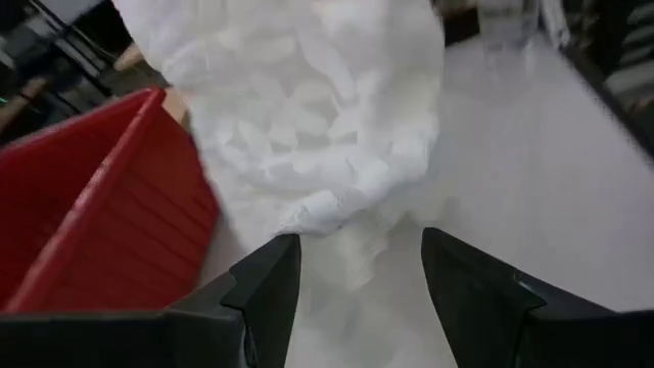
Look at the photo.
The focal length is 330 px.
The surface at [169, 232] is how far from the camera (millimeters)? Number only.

455

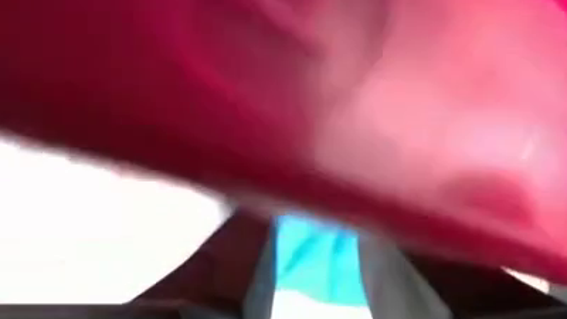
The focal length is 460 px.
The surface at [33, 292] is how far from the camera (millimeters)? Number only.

204

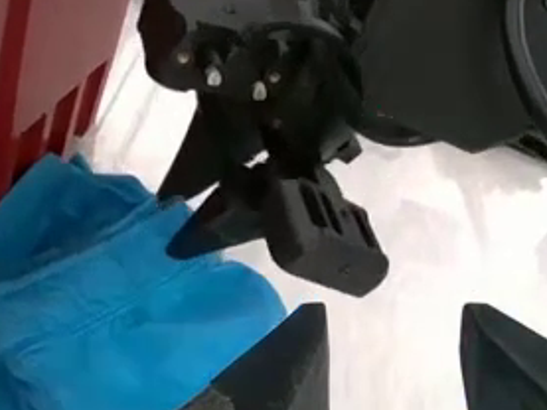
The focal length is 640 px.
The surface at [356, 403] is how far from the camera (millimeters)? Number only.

369

